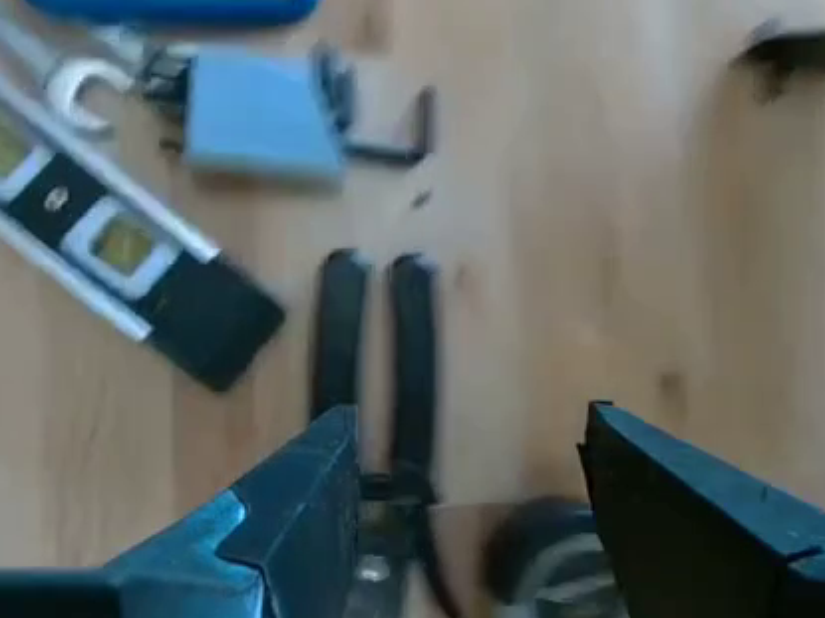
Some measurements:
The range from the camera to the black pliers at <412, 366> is 24 centimetres.
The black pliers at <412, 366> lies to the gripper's left.
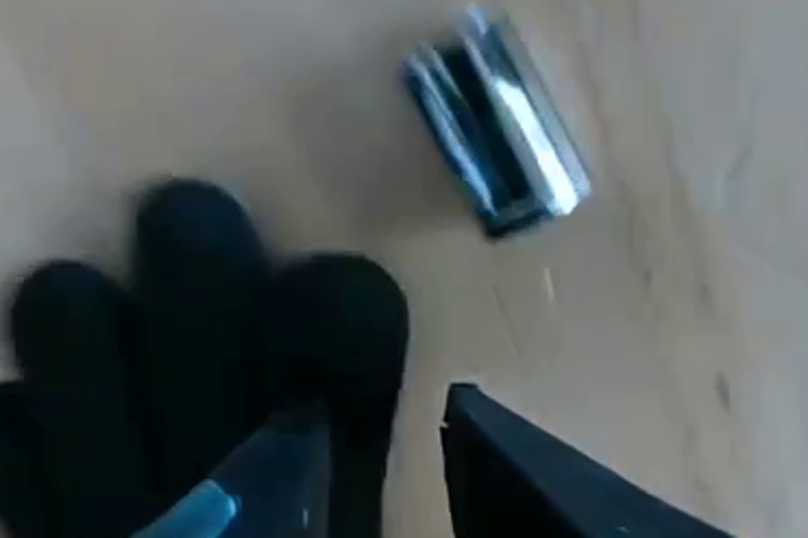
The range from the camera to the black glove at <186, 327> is 11 centimetres.
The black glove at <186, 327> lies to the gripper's left.
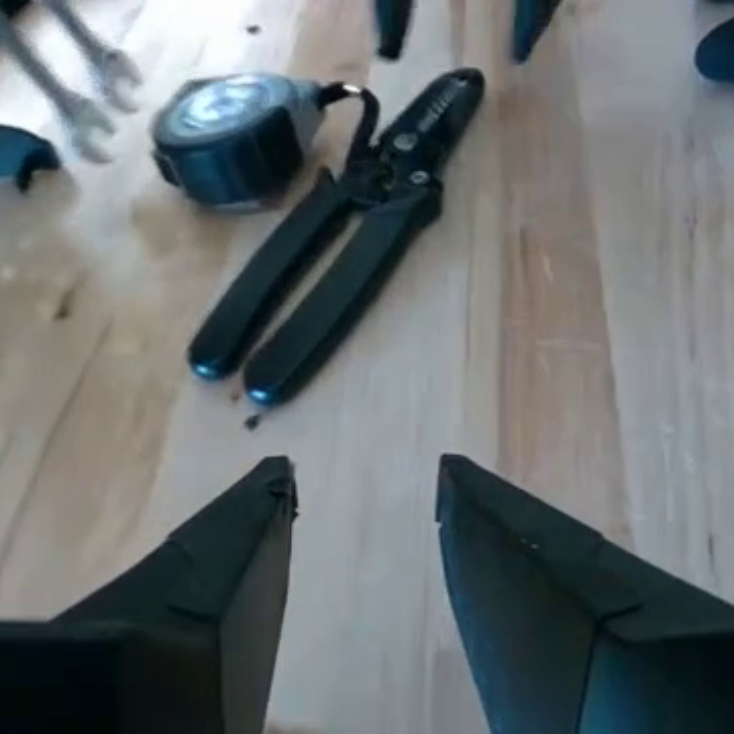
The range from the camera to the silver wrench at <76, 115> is 38 centimetres.
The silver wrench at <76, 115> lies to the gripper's left.
